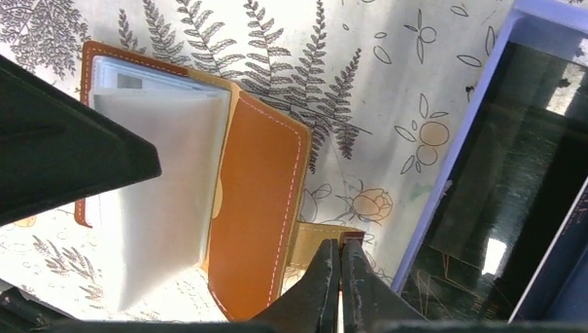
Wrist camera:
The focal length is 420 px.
Tell me which of the leather cover at (253,212) and the dark grey-black credit card at (576,231) sits nearer to the lens.
Answer:
the dark grey-black credit card
farther from camera: the spot at (56,109) than the light blue tray at (570,27)?
Answer:
yes
Quick sanity check: the spot at (117,42) more than 0.4 meters out from the camera?
Answer:
no
